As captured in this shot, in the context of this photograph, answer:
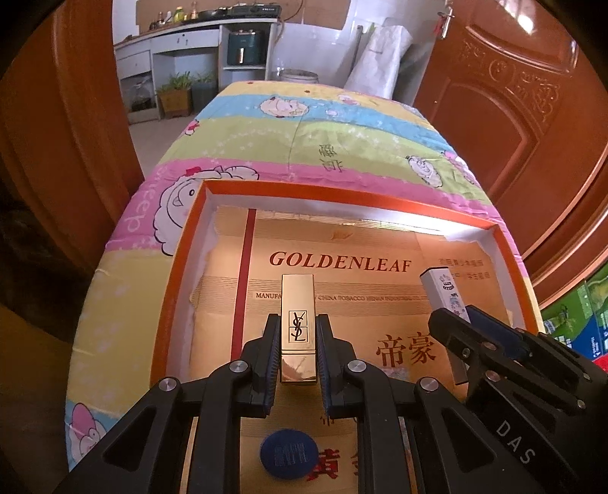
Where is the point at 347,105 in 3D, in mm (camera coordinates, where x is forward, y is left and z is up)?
(383, -92, 305)

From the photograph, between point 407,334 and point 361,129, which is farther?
point 361,129

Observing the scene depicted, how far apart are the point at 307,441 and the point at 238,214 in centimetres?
16.4

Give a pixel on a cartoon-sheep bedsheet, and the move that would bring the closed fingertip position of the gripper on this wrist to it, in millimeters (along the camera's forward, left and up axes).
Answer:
(304, 144), offset (136, -6, 178)

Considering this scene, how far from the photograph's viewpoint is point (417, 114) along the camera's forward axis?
1.501 ft

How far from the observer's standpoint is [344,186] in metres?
0.224

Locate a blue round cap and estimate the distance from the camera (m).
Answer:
[289,452], 0.085 m

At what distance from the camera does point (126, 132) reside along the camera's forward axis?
16.6cm

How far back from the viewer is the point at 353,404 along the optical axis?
0.066 meters

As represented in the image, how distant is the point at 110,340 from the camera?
0.117 meters

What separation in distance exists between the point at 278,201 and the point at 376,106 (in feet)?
1.368

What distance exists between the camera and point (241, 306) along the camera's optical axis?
0.476 feet

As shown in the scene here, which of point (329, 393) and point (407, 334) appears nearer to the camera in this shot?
point (329, 393)

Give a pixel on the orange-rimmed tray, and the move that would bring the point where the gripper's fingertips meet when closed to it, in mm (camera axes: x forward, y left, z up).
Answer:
[182,274], offset (1, 72, 26)

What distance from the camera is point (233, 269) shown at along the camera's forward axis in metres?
0.159

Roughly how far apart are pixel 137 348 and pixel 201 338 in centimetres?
4.9

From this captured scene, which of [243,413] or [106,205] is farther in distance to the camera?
[106,205]

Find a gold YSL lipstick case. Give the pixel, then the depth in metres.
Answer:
(298, 327), 0.117 metres

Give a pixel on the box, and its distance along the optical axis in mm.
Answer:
(447, 293), 128 mm

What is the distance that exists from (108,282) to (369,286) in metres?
0.204

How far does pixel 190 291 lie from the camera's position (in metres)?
0.141

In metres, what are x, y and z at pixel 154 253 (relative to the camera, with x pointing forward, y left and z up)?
(0.160, 0.115, 0.005)
